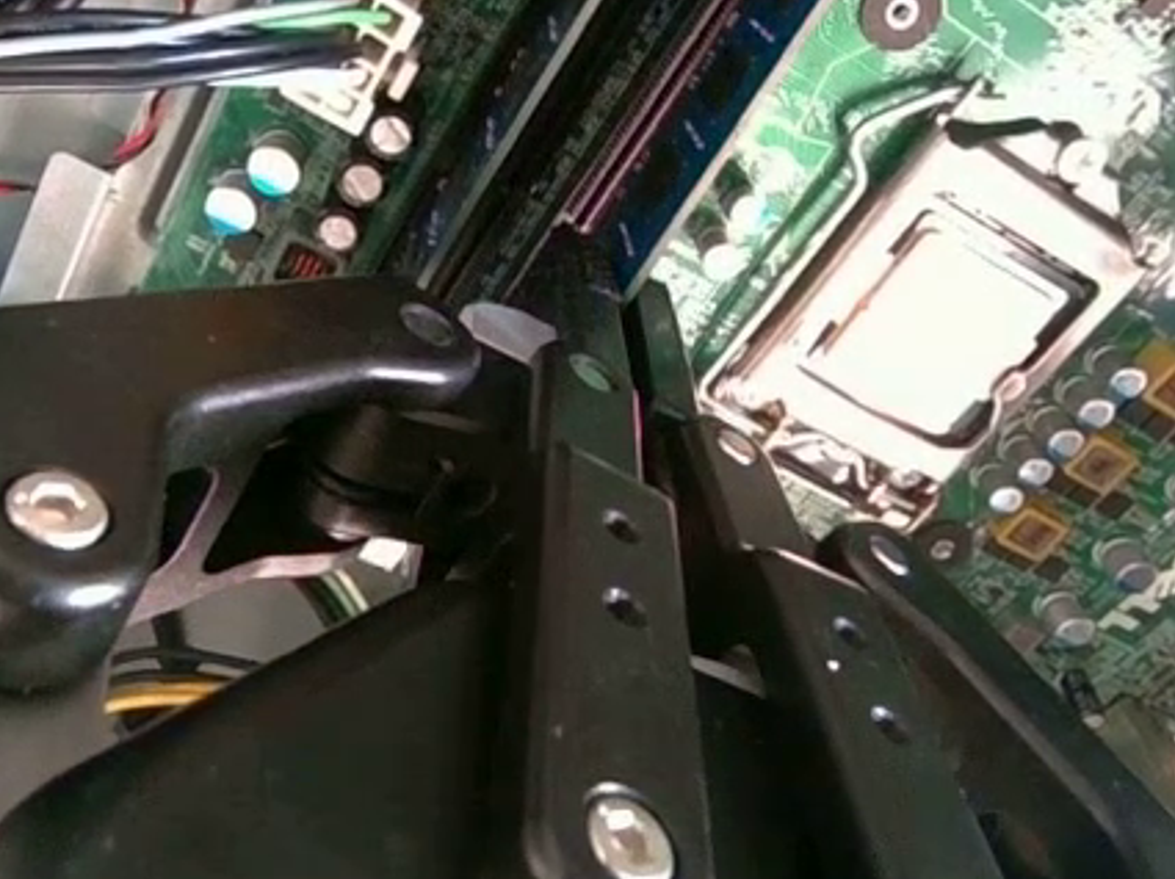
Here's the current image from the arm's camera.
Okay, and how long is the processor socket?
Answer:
64 mm
